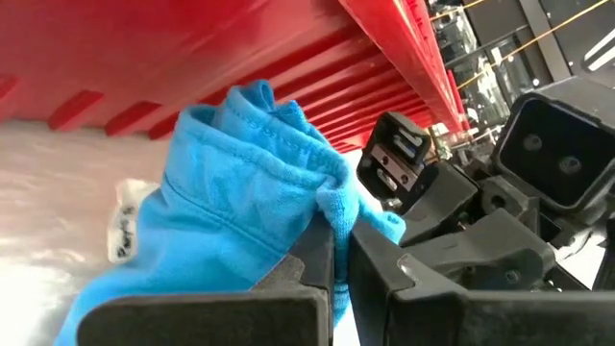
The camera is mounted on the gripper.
I'd like the distance from the camera to point (301, 210).

Roughly 103 mm.

What is the distance between the camera and point (7, 205)?

Looks like 170 mm.

Say the depth of point (132, 72).

About 152 mm from the camera.

Give the depth of point (58, 333) relative to the camera.

169 mm or so.

Give me the depth of point (182, 32).

It's about 131 mm away.

What's the depth of point (572, 164) in this frame?

About 141 mm from the camera.

